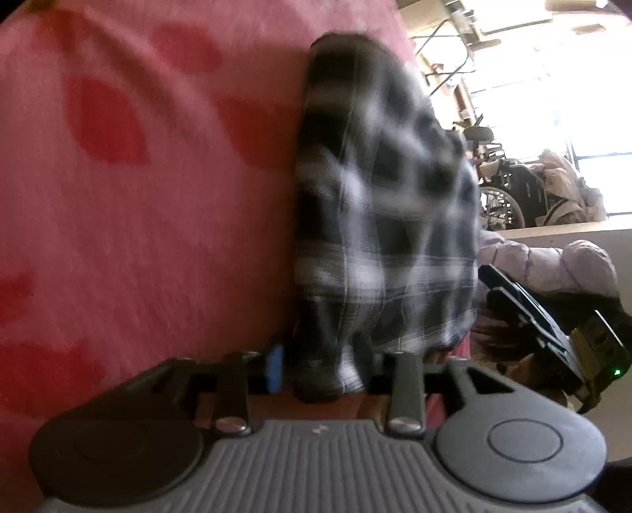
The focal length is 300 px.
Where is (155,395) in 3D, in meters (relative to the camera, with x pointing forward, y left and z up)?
(0.068, 0.045, -0.034)

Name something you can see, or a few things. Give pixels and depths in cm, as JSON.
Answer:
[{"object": "wheelchair", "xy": [510, 186], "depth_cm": 138.7}]

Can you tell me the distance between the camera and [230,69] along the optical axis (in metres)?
0.142

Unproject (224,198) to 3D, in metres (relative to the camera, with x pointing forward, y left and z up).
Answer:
(0.144, 0.048, 0.038)

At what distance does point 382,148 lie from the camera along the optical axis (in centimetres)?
19.4

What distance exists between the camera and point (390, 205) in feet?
0.665

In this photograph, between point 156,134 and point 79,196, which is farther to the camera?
point 156,134

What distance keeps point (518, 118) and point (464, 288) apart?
3.010 metres

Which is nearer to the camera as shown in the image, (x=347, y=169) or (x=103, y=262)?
(x=103, y=262)

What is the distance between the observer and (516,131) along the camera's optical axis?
2187 millimetres

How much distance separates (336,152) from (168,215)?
0.103 meters

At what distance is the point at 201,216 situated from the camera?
135mm

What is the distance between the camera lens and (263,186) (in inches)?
6.29

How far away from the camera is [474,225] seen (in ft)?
0.980

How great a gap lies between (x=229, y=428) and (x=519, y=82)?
11.129 ft

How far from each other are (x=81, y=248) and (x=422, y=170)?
0.808 feet

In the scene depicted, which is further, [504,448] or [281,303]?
[281,303]

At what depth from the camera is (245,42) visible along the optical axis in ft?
0.487
